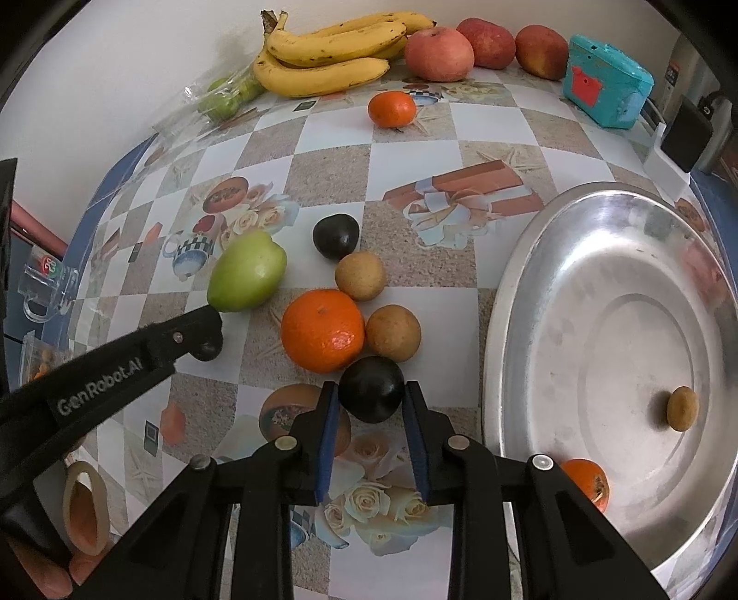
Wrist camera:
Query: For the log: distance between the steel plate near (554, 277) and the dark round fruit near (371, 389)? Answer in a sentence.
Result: distance from the steel plate near (554, 277) to the dark round fruit near (371, 389) is roughly 4 inches
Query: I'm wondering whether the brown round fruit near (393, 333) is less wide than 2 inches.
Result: yes
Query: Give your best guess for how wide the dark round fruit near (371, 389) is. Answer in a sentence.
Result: The dark round fruit near (371, 389) is roughly 1 inch across.
